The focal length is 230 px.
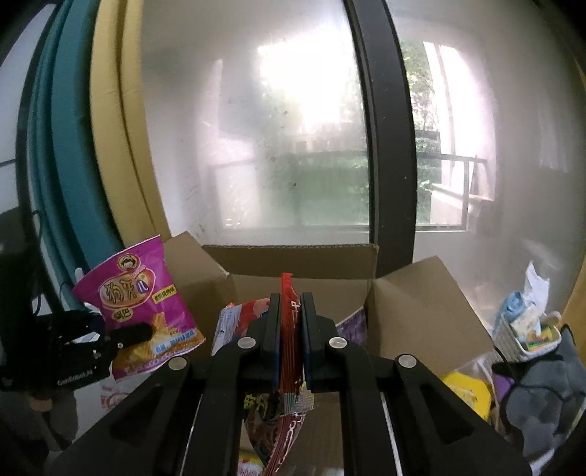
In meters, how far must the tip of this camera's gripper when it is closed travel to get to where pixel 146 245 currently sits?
0.16

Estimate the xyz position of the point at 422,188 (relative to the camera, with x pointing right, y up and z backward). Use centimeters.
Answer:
(22.0, 8.4, -32.3)

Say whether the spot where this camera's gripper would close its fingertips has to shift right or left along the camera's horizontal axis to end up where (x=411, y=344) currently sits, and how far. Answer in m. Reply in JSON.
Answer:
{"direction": "right", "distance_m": 0.122}

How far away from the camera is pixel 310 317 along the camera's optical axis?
0.303ft

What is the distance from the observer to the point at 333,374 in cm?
6.4

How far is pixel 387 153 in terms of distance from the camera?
0.957 ft

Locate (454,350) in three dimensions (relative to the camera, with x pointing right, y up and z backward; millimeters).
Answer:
(149, -102, -145)

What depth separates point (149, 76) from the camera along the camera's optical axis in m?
0.35

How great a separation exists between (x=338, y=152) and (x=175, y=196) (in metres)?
0.35

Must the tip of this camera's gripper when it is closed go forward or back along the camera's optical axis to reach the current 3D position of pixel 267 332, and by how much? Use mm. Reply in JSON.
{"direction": "back", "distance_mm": 47}

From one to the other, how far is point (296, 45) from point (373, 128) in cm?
21.8

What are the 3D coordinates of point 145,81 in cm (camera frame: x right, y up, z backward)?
(-34.7, 37.9, -35.6)

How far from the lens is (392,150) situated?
288 mm

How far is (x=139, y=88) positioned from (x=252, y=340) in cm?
38.4

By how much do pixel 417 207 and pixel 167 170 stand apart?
1.638 feet

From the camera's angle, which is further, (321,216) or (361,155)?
(321,216)

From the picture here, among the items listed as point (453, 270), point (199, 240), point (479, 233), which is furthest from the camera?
point (199, 240)

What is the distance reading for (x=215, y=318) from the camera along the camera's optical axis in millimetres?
366

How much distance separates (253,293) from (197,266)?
12.0 centimetres

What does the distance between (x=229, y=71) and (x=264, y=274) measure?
1.298 ft

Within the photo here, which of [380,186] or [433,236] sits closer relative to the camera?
[380,186]

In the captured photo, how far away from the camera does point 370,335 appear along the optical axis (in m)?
0.28

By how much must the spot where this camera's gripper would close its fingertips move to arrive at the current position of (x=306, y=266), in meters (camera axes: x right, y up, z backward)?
(0.023, -0.005, -0.213)

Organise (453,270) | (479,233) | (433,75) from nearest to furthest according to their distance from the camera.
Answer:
(433,75) → (479,233) → (453,270)

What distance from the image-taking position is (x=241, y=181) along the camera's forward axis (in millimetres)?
406

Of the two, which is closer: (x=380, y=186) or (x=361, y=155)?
(x=380, y=186)

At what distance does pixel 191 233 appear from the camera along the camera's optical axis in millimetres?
465
